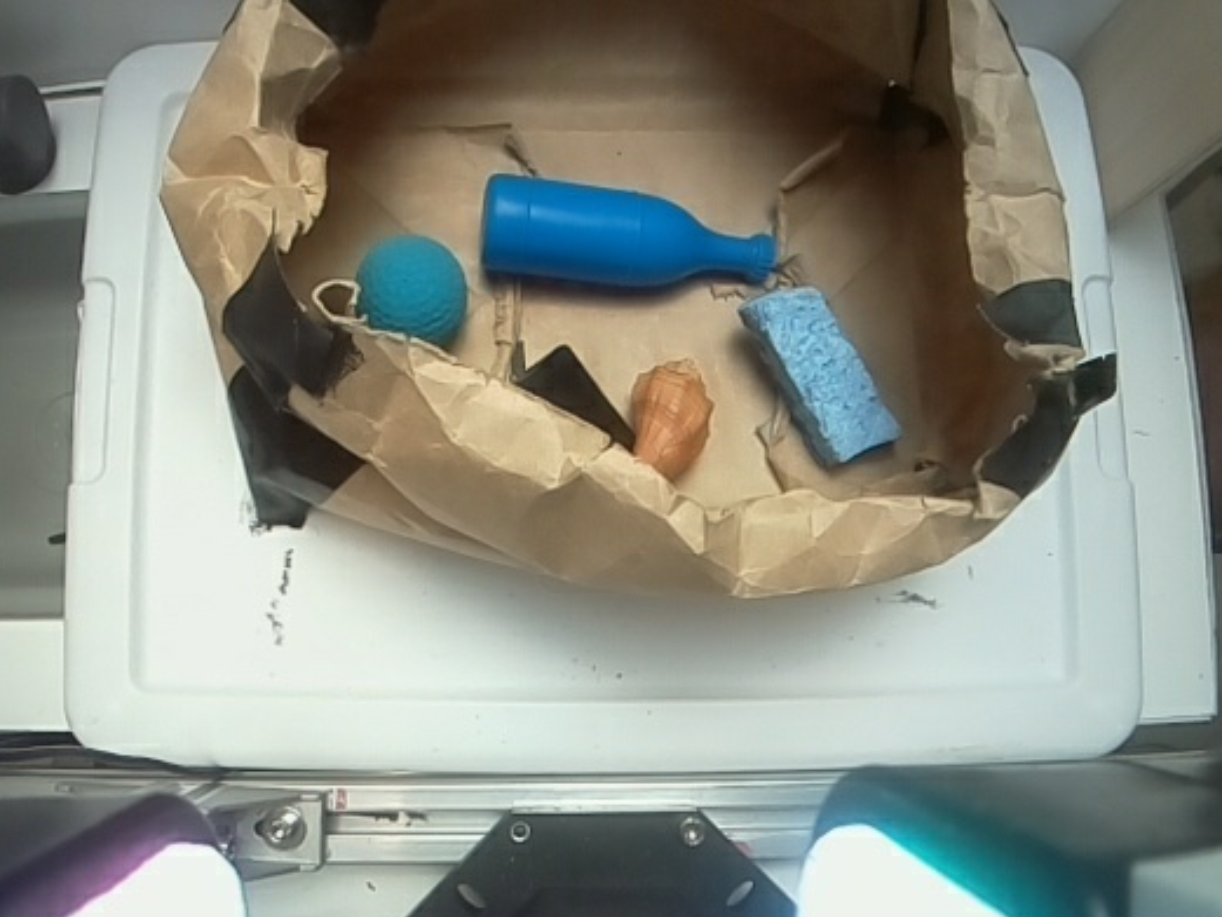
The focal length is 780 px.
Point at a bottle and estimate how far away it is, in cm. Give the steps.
Position in the image: (618, 233)
Edge pixels: (481, 222), (776, 258)
Size in the image = sqrt((776 - 481)^2 + (258 - 222)^2) = 297 px
True size ≈ 11.2 cm
Distance = focal length * true size / size in the image = 780 * 11.2 / 297 = 29.4 cm
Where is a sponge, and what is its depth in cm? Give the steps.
Position in the image: (817, 376)
Edge pixels: (775, 291), (863, 454)
Size in the image = sqrt((863 - 775)^2 + (454 - 291)^2) = 185 px
True size ≈ 6.6 cm
Distance = focal length * true size / size in the image = 780 * 6.6 / 185 = 27.8 cm
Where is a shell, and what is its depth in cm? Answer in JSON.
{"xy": [669, 418], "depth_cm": 27.1}
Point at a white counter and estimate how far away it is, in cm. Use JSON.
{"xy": [585, 641], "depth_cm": 28.5}
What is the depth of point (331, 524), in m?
0.289
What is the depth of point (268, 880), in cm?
28.7
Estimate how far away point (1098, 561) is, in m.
0.288
